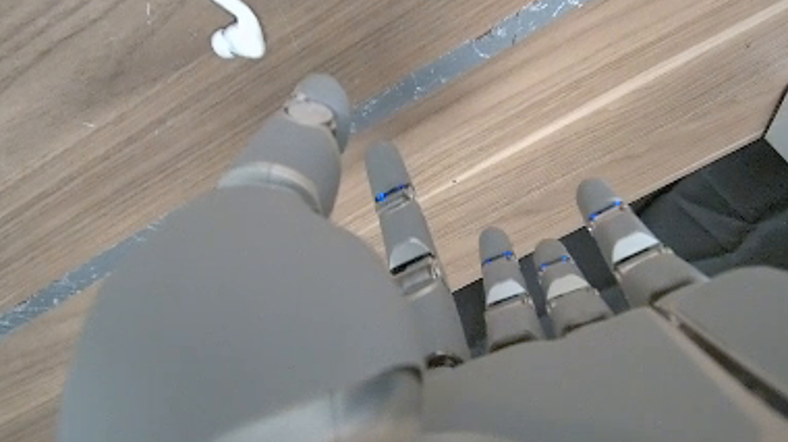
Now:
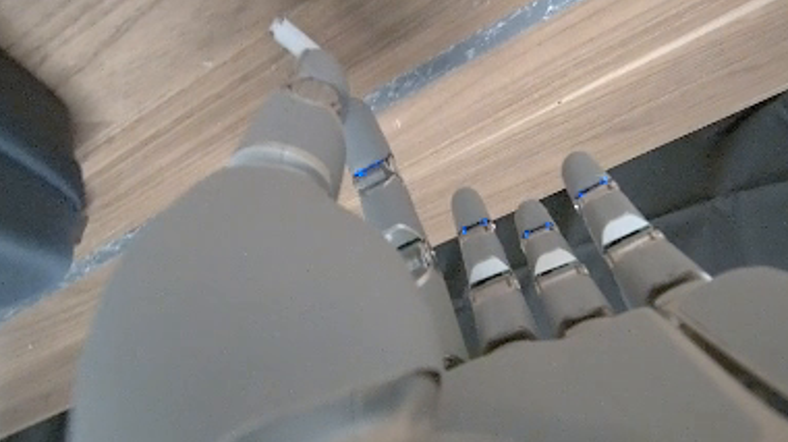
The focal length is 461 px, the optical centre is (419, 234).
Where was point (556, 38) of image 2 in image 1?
[432, 117]
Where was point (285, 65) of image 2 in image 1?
[168, 130]
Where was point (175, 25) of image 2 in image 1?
[53, 86]
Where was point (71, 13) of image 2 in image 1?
out of view
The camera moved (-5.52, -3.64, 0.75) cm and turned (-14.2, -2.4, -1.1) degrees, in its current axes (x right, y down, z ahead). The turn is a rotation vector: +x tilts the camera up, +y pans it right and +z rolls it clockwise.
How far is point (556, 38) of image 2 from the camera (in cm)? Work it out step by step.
Same point in image 1: (432, 117)
Lens distortion: small, but non-square pixels can throw off triangulation
Depth by eye: about 26.1 cm
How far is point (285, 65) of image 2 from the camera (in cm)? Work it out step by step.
Same point in image 1: (168, 130)
Lens distortion: small, but non-square pixels can throw off triangulation
Depth by eye: about 21.4 cm
